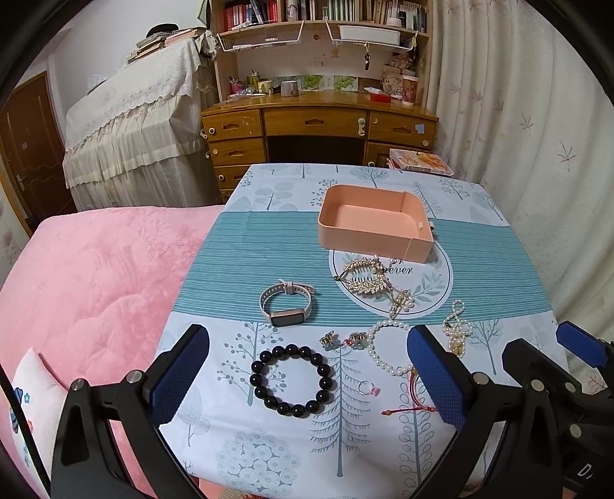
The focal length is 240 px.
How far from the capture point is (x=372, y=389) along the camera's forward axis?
0.230 metres

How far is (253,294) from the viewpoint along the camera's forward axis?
32.4cm

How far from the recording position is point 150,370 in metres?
0.068

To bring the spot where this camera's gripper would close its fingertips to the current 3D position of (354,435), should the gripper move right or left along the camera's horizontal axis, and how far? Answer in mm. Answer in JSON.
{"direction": "right", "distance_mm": 52}

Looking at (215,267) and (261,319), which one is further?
(215,267)

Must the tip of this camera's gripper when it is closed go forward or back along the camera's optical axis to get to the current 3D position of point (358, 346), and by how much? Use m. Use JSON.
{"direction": "forward", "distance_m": 0.136}

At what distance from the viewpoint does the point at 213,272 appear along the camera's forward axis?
0.353 meters

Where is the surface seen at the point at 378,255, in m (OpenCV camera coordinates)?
(0.115, -0.008, 0.360)

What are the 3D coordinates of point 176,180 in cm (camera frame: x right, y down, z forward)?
(-75.0, -46.7, 116.8)

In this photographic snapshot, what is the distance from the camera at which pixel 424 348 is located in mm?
91

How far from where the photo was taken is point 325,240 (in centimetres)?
36.3

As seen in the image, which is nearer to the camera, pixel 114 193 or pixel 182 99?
pixel 182 99

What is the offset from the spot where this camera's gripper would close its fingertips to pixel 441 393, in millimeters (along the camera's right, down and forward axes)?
(54, 17, -60)

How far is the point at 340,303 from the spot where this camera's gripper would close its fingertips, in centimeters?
18.7

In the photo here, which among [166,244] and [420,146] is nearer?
[166,244]

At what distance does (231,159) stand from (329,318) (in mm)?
1164

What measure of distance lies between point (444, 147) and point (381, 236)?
0.941 m

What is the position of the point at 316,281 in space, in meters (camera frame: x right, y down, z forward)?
(0.016, 0.030, 0.335)

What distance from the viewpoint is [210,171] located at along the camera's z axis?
4.305ft

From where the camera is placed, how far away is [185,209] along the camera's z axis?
715 millimetres

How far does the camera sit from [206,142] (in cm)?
116.4

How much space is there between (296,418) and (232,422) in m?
0.073

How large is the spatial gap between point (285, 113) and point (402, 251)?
37.51 inches

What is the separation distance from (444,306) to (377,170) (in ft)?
1.294

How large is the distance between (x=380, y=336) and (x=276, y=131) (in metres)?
1.080

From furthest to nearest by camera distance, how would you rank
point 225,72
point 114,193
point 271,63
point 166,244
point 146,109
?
point 114,193 → point 271,63 → point 225,72 → point 146,109 → point 166,244

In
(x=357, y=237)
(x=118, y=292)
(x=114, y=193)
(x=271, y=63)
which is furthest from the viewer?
(x=114, y=193)
